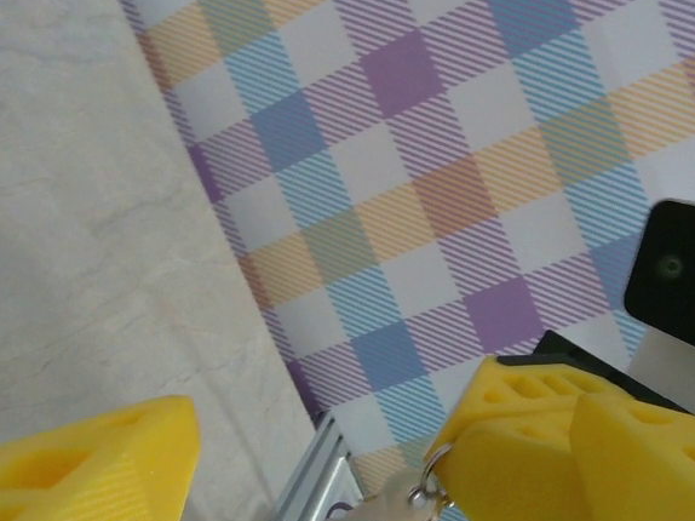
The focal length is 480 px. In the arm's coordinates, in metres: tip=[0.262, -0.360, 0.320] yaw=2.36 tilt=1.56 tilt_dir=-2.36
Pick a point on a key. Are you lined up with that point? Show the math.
Key: at (405, 505)
Where the gripper would land if lowered vertically: left of the picture
Offset right in the picture ≈ 0.018 m
Offset up in the picture ≈ -0.005 m
Picture right, in the arm's axes = (cos(yaw), sin(yaw)) = (cos(2.36), sin(2.36)) = (-0.710, 0.704)
Picture up, in the arm's axes = (-sin(yaw), cos(yaw)) = (-0.704, -0.710)
Move = offset right × picture right + offset up × picture up = 0.018 × (-0.710, 0.704) + (-0.005) × (-0.704, -0.710) = (-0.009, 0.016) m
New position = tip + move = (0.262, -0.360) + (-0.009, 0.016) = (0.253, -0.344) m
Distance to move = √((-0.009)² + 0.016²) = 0.018 m
Lined up (within 0.02 m)? 0.018 < 0.02, so yes
